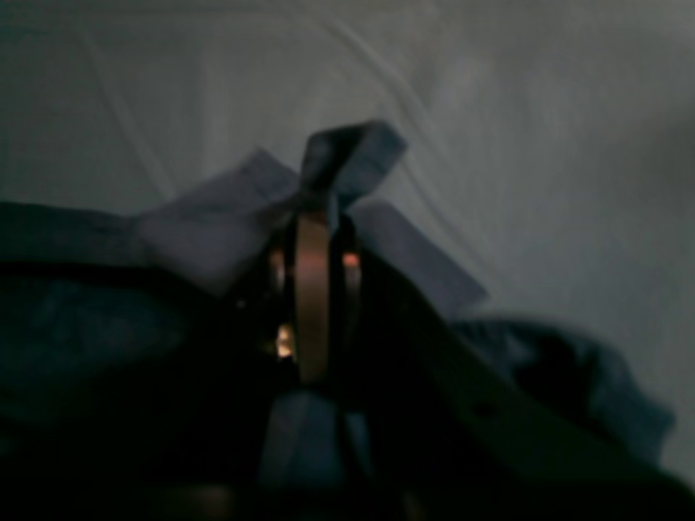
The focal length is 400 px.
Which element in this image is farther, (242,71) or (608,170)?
(242,71)

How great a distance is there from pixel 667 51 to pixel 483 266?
4.88 inches

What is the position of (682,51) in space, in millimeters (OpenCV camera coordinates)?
(145, -91, 179)

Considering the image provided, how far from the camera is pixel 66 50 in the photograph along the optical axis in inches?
12.41

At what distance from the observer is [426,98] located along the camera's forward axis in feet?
0.685

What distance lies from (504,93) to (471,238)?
0.074m

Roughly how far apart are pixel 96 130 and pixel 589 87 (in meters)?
0.310

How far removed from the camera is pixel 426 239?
191 millimetres

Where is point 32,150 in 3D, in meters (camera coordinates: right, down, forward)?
(-0.250, -0.088, 0.299)

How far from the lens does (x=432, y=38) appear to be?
0.216 metres

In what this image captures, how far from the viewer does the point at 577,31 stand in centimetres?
19.4

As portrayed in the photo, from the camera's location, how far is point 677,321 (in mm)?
156

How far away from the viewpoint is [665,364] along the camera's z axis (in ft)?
0.504

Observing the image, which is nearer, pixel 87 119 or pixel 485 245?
pixel 485 245

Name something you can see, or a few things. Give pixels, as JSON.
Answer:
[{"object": "shirt", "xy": [6, 326]}]

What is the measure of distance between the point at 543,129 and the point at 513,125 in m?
0.013

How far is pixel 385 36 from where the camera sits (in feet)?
0.740
